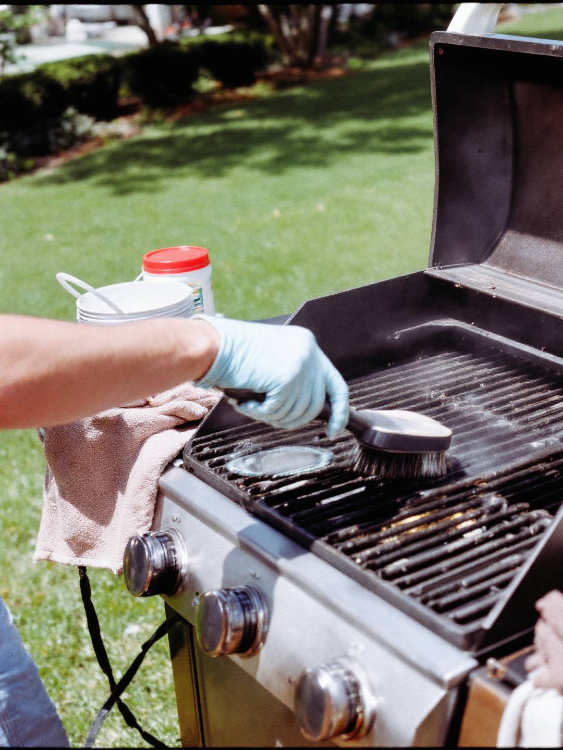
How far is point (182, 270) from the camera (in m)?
2.15
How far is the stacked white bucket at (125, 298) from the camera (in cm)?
193.8
